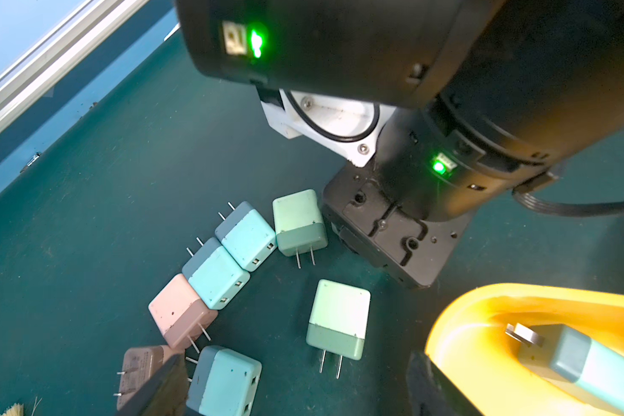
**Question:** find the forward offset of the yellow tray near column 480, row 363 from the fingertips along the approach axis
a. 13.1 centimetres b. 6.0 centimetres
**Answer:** b. 6.0 centimetres

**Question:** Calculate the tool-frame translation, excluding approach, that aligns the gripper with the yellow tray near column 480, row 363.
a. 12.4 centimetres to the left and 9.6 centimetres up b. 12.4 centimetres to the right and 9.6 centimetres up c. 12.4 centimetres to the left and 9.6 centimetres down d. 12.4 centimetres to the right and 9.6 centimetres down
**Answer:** d. 12.4 centimetres to the right and 9.6 centimetres down

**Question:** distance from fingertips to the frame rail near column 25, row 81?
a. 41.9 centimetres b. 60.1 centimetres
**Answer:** a. 41.9 centimetres

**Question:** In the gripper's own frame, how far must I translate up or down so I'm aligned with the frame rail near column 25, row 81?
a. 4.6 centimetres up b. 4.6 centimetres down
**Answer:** a. 4.6 centimetres up

